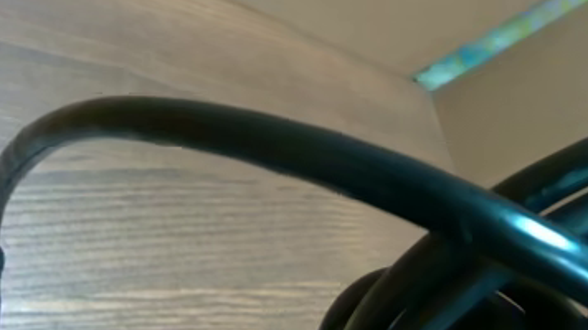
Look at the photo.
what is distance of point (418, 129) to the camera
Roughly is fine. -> I'd say 94 cm.
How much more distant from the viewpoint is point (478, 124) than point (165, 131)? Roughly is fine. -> 89 cm, approximately.
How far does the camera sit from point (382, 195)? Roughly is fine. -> 7 cm.
